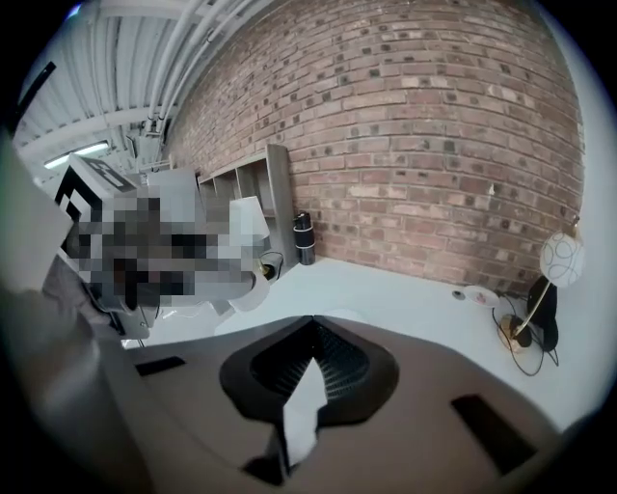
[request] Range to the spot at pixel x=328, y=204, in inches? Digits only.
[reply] 25.5
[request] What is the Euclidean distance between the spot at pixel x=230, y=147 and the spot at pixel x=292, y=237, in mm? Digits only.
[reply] 812
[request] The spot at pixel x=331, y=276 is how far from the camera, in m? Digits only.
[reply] 0.631
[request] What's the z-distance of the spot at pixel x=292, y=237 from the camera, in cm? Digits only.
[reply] 77.7
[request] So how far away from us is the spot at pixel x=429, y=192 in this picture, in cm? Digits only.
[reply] 41.4
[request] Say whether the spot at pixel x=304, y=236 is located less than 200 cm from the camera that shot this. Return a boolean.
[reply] True
